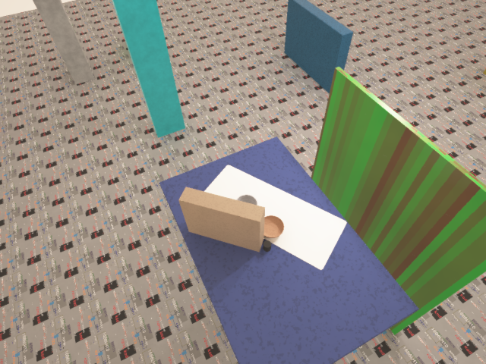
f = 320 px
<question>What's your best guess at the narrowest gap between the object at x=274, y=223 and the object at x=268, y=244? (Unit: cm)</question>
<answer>1.6</answer>
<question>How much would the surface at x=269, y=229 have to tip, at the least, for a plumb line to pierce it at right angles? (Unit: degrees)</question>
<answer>1</answer>
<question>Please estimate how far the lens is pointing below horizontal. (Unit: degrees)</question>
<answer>52</answer>
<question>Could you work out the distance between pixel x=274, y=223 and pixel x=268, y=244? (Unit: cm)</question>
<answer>10.2</answer>
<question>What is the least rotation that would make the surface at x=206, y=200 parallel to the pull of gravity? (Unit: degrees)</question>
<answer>90</answer>
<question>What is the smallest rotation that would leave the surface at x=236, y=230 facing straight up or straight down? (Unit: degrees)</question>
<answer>90</answer>
